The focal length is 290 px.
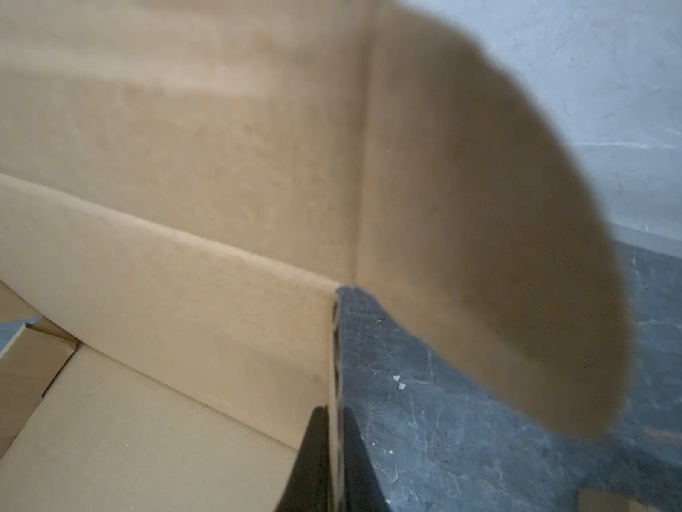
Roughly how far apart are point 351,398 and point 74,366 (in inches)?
10.53

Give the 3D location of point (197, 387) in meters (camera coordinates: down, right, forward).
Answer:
(0.094, -0.110, 0.216)

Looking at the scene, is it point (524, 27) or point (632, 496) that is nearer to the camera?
point (632, 496)

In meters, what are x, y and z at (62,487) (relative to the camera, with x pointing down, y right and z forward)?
(0.174, -0.223, 0.221)

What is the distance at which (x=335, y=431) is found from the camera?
7.5cm

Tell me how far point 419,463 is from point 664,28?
340mm

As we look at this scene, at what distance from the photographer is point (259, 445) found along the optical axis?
0.227m

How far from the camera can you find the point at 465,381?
248mm

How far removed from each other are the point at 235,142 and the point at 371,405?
240mm

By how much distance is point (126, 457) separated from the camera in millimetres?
228

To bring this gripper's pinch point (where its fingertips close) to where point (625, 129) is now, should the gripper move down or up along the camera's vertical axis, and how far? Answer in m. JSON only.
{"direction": "up", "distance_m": 0.155}

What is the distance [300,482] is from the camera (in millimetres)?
62

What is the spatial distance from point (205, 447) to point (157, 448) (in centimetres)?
4.0

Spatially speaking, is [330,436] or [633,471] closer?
[330,436]

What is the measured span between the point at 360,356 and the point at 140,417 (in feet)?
0.646

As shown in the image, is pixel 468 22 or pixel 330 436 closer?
pixel 330 436

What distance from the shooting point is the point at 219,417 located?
23.9 centimetres

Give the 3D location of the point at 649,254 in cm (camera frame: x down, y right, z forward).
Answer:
(-0.1, 30.4, 29.4)

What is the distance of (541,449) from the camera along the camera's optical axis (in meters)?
0.221

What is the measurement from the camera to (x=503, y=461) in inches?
8.61

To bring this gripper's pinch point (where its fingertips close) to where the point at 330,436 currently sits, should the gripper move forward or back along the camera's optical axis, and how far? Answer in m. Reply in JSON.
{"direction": "back", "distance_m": 0.019}

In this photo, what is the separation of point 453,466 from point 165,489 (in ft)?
0.726

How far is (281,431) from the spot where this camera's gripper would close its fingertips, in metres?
0.136

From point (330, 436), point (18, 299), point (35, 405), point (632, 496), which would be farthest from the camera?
point (35, 405)

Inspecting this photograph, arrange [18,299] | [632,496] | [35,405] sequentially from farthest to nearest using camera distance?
1. [35,405]
2. [18,299]
3. [632,496]

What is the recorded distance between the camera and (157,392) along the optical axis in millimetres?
252

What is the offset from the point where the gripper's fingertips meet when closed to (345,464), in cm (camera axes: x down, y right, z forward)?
(-0.5, 0.5, -2.7)
